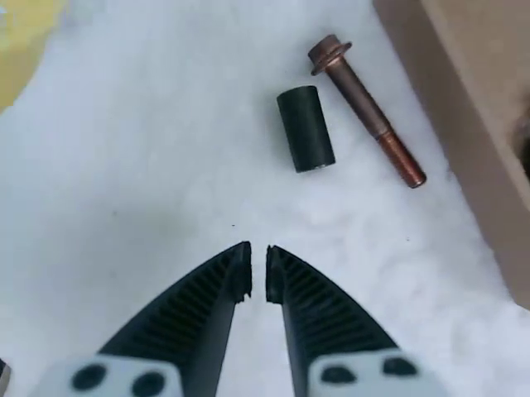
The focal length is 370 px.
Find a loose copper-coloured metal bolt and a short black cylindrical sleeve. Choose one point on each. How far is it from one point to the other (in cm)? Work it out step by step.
Loose copper-coloured metal bolt: at (372, 116), depth: about 16.7 cm
Short black cylindrical sleeve: at (305, 129), depth: about 16.0 cm
Gap across the image: about 3.1 cm
Depth gap = 16.7 - 16.0 = 0.7 cm
Straight-line distance = sqrt(gap across the image^2 + depth gap^2) = sqrt(3.1^2 + 0.7^2) = 3.2 cm
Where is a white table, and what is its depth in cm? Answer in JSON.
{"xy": [125, 165], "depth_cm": 17.0}
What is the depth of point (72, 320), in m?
0.171
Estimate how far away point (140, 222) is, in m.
0.172
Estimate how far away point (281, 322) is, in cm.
17.1
